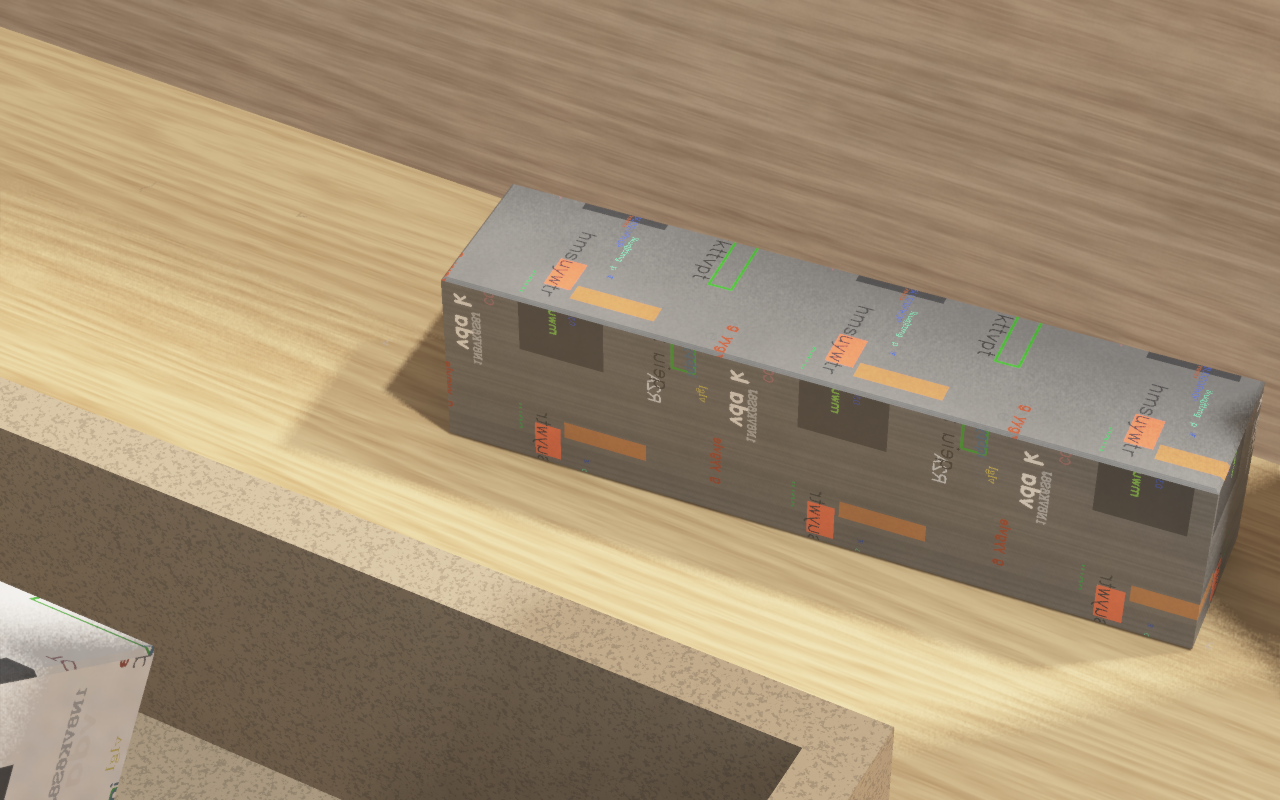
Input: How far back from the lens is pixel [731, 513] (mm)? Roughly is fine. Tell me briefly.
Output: 695 mm, roughly.
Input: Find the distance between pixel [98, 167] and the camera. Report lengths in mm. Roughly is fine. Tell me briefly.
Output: About 795 mm.
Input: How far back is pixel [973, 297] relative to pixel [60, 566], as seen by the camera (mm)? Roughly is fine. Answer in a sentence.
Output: Depth difference is 234 mm.
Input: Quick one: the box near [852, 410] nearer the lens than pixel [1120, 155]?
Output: yes
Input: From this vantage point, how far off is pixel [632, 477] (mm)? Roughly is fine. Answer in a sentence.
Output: It's roughly 700 mm from the lens.
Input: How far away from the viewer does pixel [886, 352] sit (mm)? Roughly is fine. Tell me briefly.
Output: Roughly 664 mm.
